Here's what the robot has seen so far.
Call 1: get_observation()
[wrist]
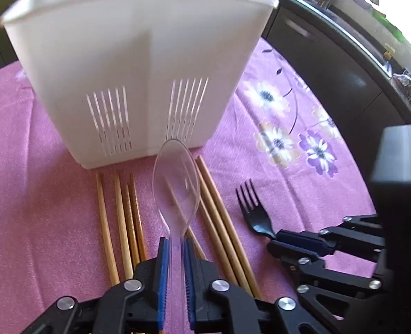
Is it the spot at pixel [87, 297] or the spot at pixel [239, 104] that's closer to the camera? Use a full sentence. The nearer to the camera, of the spot at pixel [87, 297] and the spot at pixel [239, 104], is the spot at pixel [87, 297].
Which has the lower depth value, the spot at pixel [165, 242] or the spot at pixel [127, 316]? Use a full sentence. Weighing the spot at pixel [165, 242] against the spot at pixel [127, 316] for camera distance, the nearer is the spot at pixel [127, 316].
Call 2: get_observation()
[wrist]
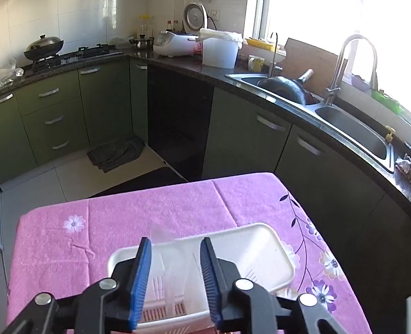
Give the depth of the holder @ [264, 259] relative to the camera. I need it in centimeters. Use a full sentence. From the look of it, the holder @ [264, 259] is 17.2 cm from the camera.
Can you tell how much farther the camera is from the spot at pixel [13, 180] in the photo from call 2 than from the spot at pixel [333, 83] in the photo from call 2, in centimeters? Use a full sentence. The offset in depth of the spot at pixel [13, 180] in the photo from call 2 relative to the spot at pixel [333, 83] in the photo from call 2 is 31.5 cm.
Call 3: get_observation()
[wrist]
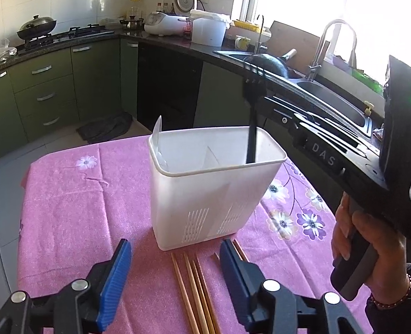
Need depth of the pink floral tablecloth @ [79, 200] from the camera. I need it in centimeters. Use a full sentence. In camera coordinates, the pink floral tablecloth @ [79, 200] has a depth of 30.8 cm.
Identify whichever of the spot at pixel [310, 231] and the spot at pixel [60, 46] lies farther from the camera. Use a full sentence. Between the spot at pixel [310, 231] and the spot at pixel [60, 46], the object deeper in the scene is the spot at pixel [60, 46].
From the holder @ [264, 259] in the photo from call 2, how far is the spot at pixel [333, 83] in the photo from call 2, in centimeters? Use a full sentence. As the crow flies, the holder @ [264, 259] in the photo from call 2 to the spot at pixel [333, 83] in the photo from call 2 is 103.5 cm.
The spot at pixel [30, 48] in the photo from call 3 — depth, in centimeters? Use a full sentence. The spot at pixel [30, 48] in the photo from call 3 lies at roughly 98.3 cm from the camera.
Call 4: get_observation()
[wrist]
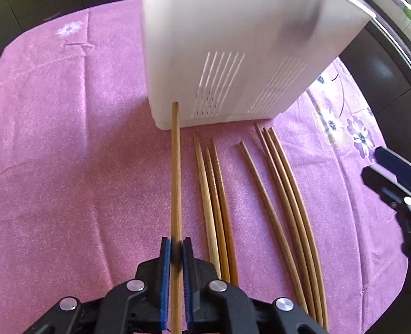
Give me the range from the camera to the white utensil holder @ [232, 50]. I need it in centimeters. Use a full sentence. The white utensil holder @ [232, 50] sits 10.9 cm from the camera.
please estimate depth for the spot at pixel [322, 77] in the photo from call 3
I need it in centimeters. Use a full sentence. The spot at pixel [322, 77] in the photo from call 3 is at a depth of 106.2 cm.
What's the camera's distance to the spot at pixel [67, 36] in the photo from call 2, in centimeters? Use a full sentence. Looking through the camera, the spot at pixel [67, 36] in the photo from call 2 is about 133.3 cm away.
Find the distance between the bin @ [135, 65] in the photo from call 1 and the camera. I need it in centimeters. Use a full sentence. The bin @ [135, 65] in the photo from call 1 sits 10.1 cm from the camera.
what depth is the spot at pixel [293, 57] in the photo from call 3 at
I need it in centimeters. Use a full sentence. The spot at pixel [293, 57] in the photo from call 3 sits 108.0 cm from the camera.
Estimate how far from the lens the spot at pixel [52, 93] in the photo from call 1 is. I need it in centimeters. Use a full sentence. The distance from the camera to the spot at pixel [52, 93] in the photo from call 1 is 9.1 cm.
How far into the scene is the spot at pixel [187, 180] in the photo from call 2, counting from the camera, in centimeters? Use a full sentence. Relative to the camera, the spot at pixel [187, 180] in the photo from call 2 sits at a depth of 142.3 cm.
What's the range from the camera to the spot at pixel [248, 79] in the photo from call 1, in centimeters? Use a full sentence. The distance from the camera to the spot at pixel [248, 79] in the photo from call 1 comes out to 30.3 cm.
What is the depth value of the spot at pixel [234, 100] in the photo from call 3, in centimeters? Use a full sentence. The spot at pixel [234, 100] in the photo from call 3 sits 94.4 cm from the camera.
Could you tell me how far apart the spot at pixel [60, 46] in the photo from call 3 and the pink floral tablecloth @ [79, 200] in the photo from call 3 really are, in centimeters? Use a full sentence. A string stretched from the spot at pixel [60, 46] in the photo from call 3 to the pink floral tablecloth @ [79, 200] in the photo from call 3 would measure 139.0 cm.
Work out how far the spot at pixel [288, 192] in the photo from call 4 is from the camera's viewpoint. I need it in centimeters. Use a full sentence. Along the camera's viewing axis, the spot at pixel [288, 192] in the photo from call 4 is 19.5 cm out.
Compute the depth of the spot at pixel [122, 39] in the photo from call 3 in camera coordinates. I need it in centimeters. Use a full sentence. The spot at pixel [122, 39] in the photo from call 3 is at a depth of 133.9 cm.
